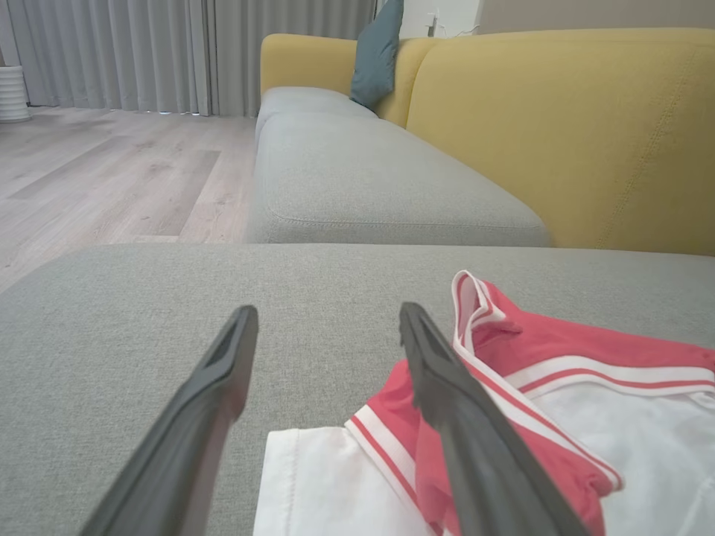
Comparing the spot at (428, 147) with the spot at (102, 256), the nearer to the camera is the spot at (102, 256).
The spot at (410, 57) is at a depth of 1.614 m.
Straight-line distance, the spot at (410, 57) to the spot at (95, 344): 1.723 m.
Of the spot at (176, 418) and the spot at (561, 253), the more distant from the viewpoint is the spot at (561, 253).
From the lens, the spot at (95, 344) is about 0.248 m away.
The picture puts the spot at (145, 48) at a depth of 3.010 m.
